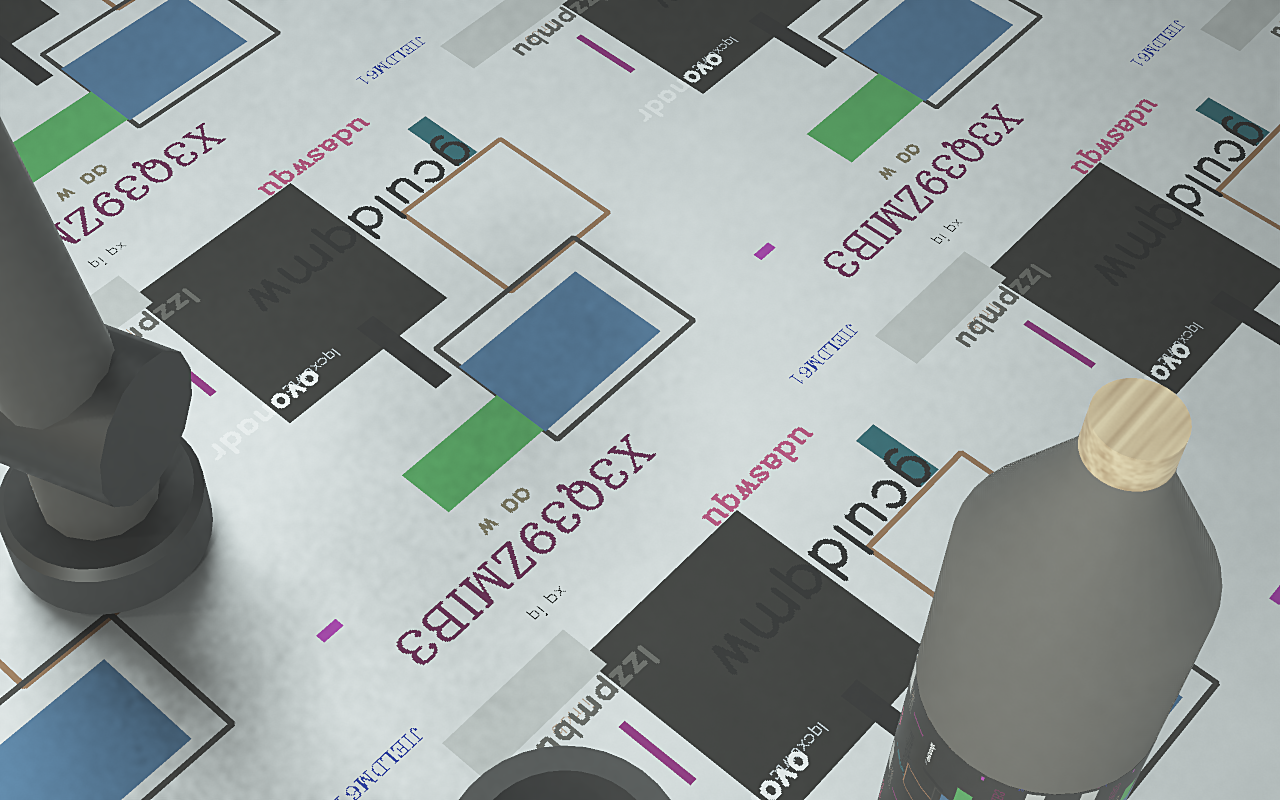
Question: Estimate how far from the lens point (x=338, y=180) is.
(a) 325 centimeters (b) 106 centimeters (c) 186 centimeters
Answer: b

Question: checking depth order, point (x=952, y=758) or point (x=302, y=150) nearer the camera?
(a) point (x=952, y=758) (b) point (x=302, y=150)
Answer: a

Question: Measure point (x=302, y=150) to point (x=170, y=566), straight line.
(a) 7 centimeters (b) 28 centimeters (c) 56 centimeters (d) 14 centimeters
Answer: b

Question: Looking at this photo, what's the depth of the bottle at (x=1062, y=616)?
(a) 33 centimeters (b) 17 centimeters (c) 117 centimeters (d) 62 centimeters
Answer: d

